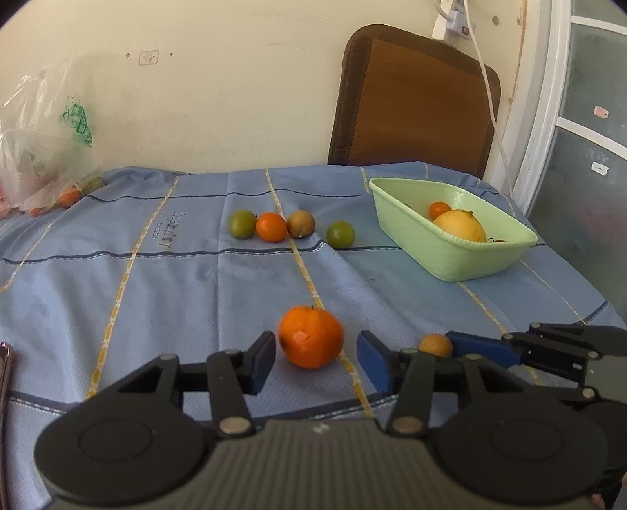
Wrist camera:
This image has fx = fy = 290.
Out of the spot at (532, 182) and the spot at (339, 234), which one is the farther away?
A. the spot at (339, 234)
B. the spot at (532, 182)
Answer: B. the spot at (532, 182)
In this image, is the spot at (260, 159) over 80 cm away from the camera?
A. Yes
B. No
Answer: B. No
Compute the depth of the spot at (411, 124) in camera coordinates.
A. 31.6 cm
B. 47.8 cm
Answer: B. 47.8 cm
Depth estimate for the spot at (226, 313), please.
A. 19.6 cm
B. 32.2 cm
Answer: A. 19.6 cm
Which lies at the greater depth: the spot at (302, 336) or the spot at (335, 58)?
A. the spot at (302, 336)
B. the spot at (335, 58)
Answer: B. the spot at (335, 58)
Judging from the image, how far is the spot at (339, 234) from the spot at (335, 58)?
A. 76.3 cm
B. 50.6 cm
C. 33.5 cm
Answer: C. 33.5 cm
